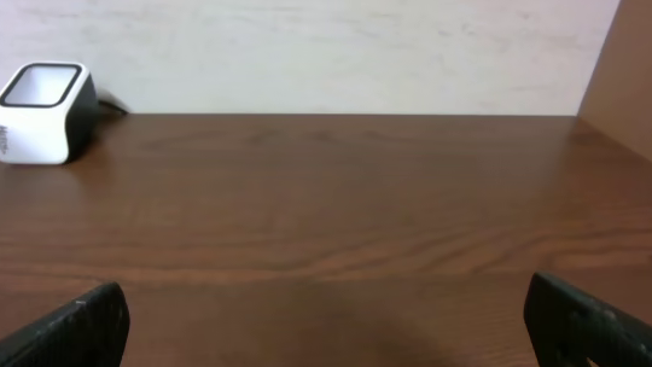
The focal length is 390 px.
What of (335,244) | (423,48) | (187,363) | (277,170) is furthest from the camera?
(423,48)

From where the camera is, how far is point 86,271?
311mm

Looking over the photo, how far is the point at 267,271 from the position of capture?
1.063 feet

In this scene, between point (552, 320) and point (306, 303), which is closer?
point (552, 320)

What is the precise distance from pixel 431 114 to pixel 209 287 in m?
0.46

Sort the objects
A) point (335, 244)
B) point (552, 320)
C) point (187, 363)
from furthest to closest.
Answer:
point (335, 244) → point (187, 363) → point (552, 320)

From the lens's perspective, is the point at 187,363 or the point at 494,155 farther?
the point at 494,155

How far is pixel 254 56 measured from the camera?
21.60 inches

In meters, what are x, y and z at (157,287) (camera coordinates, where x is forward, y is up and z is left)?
(0.302, -0.081, 0.130)

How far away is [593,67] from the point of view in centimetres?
61.4

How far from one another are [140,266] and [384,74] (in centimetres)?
42.5

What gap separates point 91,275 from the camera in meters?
0.31

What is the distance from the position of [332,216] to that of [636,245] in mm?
295

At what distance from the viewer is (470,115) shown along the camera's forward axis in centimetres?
63.6

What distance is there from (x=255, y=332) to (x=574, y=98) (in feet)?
2.07

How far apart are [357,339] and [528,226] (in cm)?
22.8

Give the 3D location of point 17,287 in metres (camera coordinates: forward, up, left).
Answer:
(0.293, -0.079, 0.234)

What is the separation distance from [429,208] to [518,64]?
336 millimetres

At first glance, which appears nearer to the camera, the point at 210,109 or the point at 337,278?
the point at 337,278

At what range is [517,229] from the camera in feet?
1.28

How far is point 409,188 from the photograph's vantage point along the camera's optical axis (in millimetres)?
443

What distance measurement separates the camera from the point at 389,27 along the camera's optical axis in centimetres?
54.8

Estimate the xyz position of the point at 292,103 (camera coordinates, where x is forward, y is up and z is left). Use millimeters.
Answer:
(592, 122, 51)
